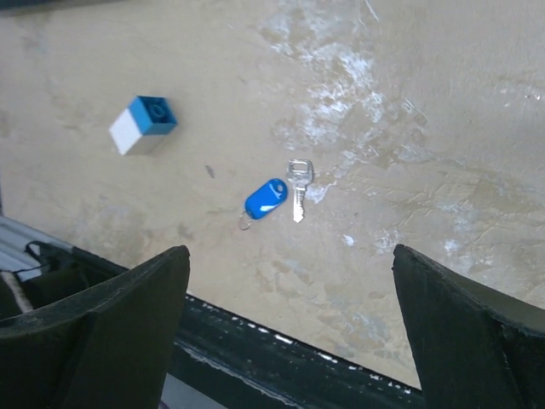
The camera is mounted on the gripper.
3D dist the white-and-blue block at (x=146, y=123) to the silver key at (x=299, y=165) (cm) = 16.3
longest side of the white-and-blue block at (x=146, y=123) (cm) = 7.3
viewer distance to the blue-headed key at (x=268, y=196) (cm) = 33.5
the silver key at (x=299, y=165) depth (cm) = 32.1
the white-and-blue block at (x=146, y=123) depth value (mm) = 363
